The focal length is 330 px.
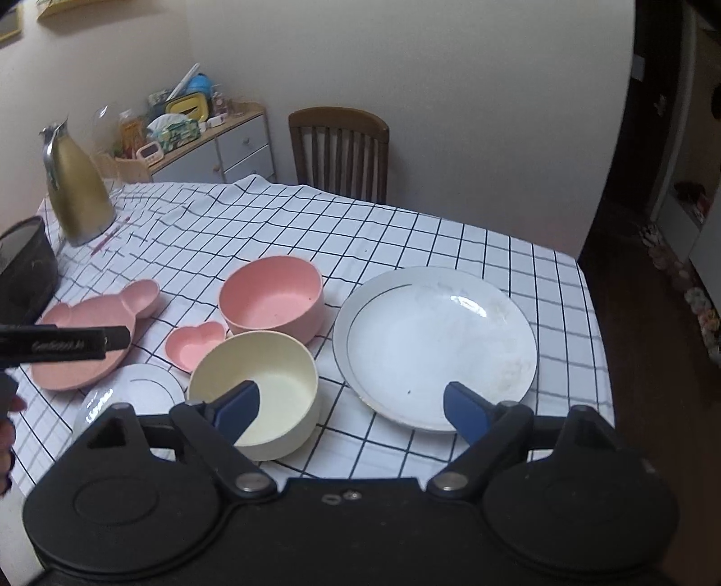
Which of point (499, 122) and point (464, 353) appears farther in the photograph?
point (499, 122)

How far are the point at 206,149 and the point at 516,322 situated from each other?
102.6 cm

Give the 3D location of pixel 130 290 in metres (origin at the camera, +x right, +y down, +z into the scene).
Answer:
(-0.312, -0.023, 0.396)

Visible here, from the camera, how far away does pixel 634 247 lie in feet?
5.679

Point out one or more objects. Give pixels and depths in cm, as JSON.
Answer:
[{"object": "tabletop", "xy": [406, 234], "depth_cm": 49.6}]

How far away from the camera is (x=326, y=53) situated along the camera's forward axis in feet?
3.007

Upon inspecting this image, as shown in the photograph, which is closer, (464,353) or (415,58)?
(464,353)

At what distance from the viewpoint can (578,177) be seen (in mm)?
897

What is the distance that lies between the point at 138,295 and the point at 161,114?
0.887 metres

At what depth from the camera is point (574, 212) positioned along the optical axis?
988 millimetres

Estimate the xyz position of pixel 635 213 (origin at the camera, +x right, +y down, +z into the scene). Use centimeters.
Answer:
(234.2, -77.2, 197.3)

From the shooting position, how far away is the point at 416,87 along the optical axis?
91.6 centimetres

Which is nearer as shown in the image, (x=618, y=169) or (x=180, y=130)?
(x=180, y=130)

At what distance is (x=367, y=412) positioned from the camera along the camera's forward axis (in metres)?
0.299

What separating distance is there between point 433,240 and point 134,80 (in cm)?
122.3

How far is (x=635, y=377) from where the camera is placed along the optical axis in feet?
3.499

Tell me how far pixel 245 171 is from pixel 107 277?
32.34 inches

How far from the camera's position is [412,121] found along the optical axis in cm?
101.0
